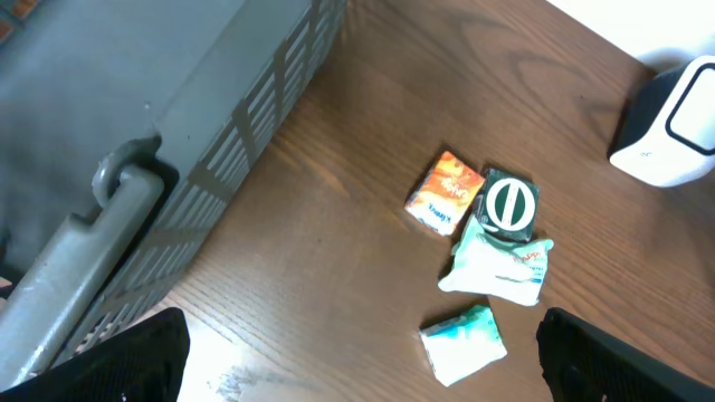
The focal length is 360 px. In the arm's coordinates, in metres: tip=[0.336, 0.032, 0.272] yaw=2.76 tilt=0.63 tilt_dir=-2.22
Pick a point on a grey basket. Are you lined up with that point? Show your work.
Grey basket: pixel (38, 302)
Where the gripper would land if it went straight down: (306, 275)
Gap right in the image: about -0.078 m
Gap up in the image: about 0.006 m (as if seen from straight overhead; perspective puts the point's pixel below the landing spot)
Image right, in the arm's axes = (cos(yaw), sin(yaw)) = (cos(2.76), sin(2.76)) = (-0.928, 0.372)
Image up, in the arm's axes = (-sin(yaw), cos(yaw)) = (-0.372, -0.928)
Move = gap right * image right + gap up * image up = -0.078 * (-0.928, 0.372) + 0.006 * (-0.372, -0.928) = (0.070, -0.035) m
New position = tip + move = (0.336, 0.032) + (0.070, -0.035) = (0.406, -0.003) m
Length of the move = sqrt(0.070^2 + (-0.035)^2) = 0.078 m
Lined up (within 0.02 m)? 0.078 >= 0.02, so no
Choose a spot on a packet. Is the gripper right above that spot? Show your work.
Packet: pixel (499, 267)
Where the gripper would land if it went straight down: (306, 275)
Gap right in the image: about 0.191 m
Gap up in the image: about 0.010 m
Image right, in the arm's axes = (cos(yaw), sin(yaw)) = (cos(2.76), sin(2.76)) = (-0.928, 0.372)
Image up, in the arm's axes = (-sin(yaw), cos(yaw)) = (-0.372, -0.928)
Move = gap right * image right + gap up * image up = 0.191 * (-0.928, 0.372) + 0.010 * (-0.372, -0.928) = (-0.181, 0.062) m
New position = tip + move = (0.336, 0.032) + (-0.181, 0.062) = (0.155, 0.094) m
Length of the move = sqrt((-0.181)^2 + 0.062^2) = 0.191 m
Lined up (within 0.02 m)? 0.191 >= 0.02, so no
